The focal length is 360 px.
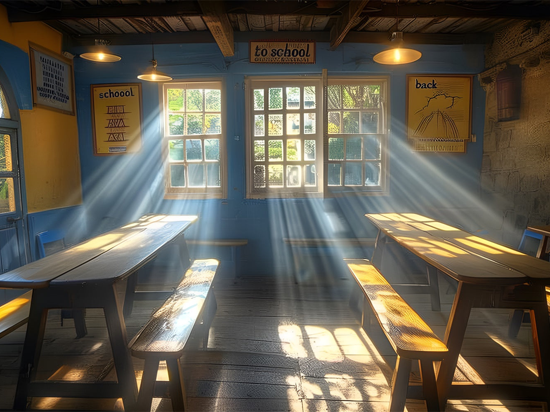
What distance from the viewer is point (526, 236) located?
3860 millimetres

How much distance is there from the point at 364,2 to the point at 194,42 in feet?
8.33

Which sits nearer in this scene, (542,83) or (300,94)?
(542,83)

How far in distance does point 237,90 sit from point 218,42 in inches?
32.5

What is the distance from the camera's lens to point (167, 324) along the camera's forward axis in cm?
214

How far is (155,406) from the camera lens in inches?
90.5

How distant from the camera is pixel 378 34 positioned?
490 centimetres

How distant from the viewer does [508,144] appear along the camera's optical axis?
15.2ft

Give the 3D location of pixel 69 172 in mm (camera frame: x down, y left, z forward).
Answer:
(-463, 2814, 5026)

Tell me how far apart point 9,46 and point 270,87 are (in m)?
3.04

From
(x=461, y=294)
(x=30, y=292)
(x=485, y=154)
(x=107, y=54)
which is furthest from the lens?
(x=485, y=154)

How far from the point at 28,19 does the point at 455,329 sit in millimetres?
4965

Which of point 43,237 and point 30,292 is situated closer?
point 30,292

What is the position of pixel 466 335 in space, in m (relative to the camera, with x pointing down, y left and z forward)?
(1.15, -1.69, 3.17)

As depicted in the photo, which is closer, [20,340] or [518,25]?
[20,340]

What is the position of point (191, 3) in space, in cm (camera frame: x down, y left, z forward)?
(-219, 90, 394)

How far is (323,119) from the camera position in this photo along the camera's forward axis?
471cm

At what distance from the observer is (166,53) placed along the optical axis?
5.07m

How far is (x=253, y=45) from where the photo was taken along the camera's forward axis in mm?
4919

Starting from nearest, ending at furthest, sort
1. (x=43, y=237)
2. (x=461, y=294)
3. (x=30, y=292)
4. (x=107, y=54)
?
(x=461, y=294) → (x=30, y=292) → (x=107, y=54) → (x=43, y=237)

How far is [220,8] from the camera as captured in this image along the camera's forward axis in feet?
11.6

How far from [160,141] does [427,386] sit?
14.7ft

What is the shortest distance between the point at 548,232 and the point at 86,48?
5.79 metres
